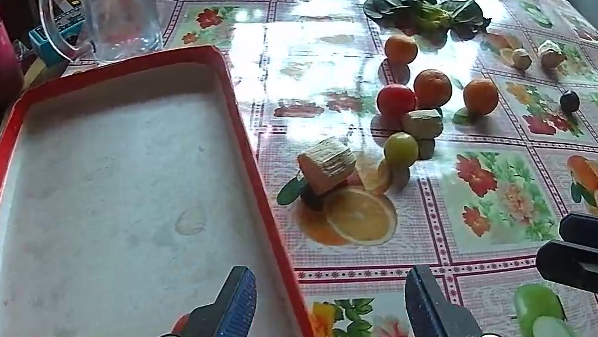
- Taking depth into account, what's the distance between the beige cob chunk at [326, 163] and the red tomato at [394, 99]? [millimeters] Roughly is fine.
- About 98 millimetres.
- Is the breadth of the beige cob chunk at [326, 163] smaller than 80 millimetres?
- Yes.
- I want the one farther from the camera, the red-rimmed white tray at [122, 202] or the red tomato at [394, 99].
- The red tomato.
